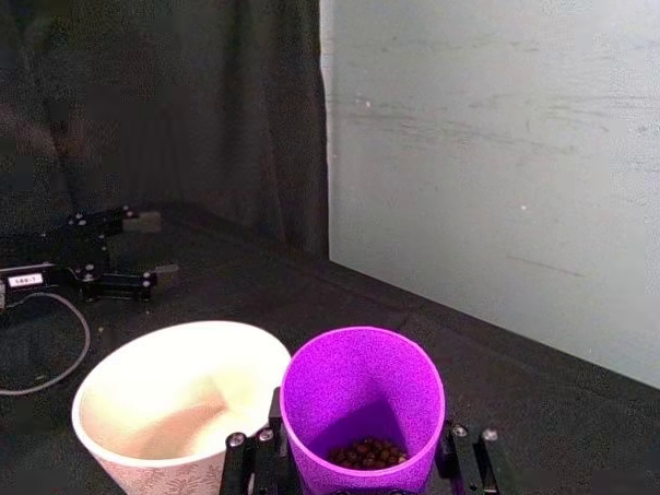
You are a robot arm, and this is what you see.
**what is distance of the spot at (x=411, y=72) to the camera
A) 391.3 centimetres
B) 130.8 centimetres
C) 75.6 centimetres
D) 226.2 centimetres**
C)

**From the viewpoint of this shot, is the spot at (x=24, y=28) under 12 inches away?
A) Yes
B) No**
B)

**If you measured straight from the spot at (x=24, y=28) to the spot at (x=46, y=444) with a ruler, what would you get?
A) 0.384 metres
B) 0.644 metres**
B)

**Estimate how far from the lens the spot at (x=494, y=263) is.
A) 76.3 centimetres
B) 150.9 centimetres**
A)

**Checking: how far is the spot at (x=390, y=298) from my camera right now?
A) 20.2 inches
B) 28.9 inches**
A)

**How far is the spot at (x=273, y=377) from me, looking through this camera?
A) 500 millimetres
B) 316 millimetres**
B)

